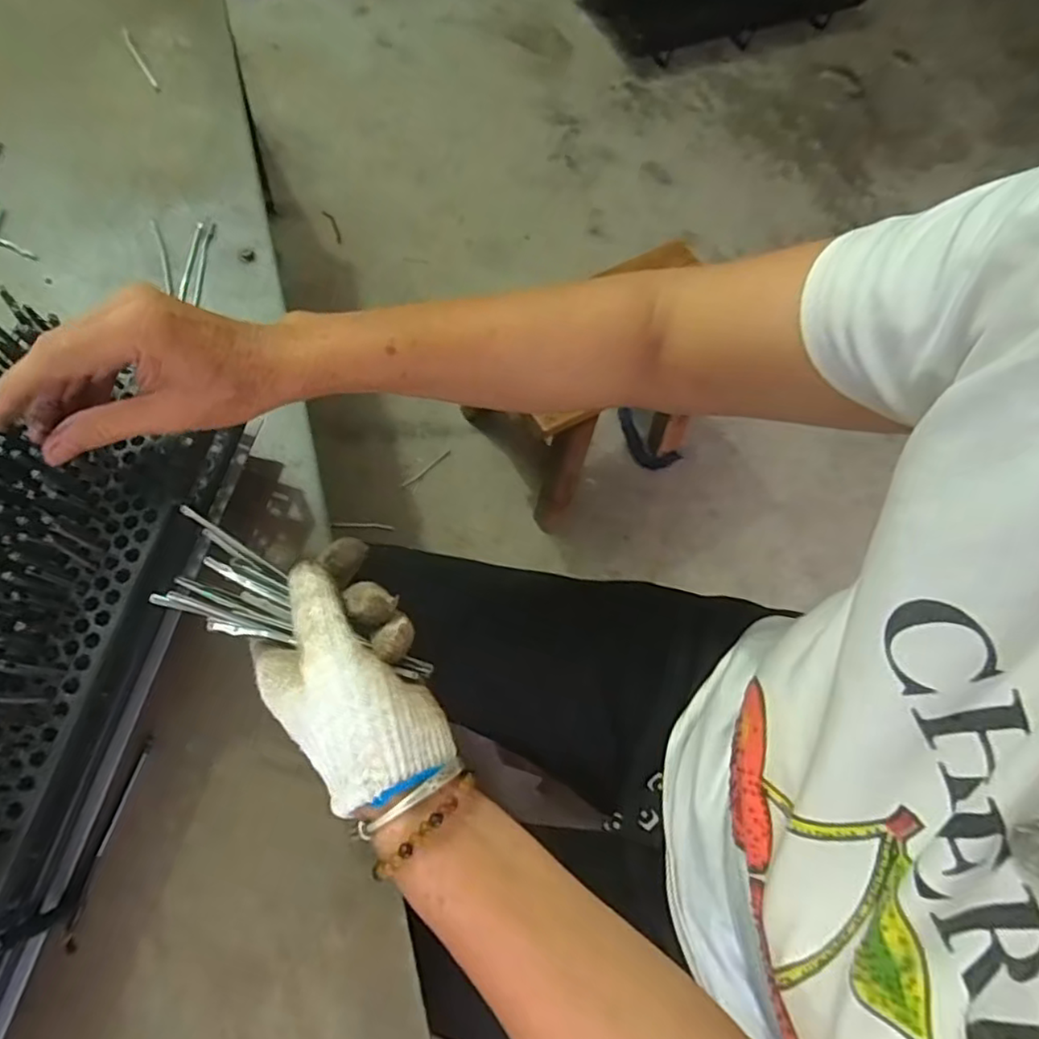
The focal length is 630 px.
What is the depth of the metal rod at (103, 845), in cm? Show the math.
Edges: (144, 742), (64, 950)
True span ≈ 13.0 cm
Apparent span = √((144 − 64)² + (950 − 742)²) = 223 px
Depth = focal length × true span / apparent span = 630 × 13.0 / 223 = 36.7 cm
